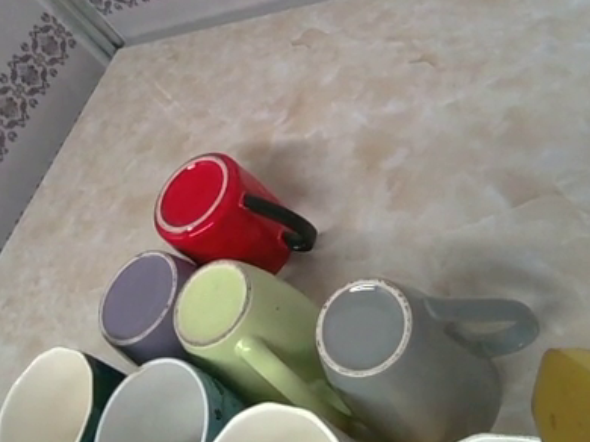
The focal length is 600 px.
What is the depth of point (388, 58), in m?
0.556
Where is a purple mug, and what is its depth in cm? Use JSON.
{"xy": [136, 326], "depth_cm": 40.9}
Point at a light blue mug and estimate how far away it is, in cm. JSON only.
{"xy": [170, 409], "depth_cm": 35.9}
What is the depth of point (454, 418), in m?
0.310
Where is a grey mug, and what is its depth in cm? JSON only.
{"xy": [415, 374], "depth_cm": 28.3}
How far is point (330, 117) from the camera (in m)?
0.553
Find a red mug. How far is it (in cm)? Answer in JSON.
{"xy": [217, 212], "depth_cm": 43.5}
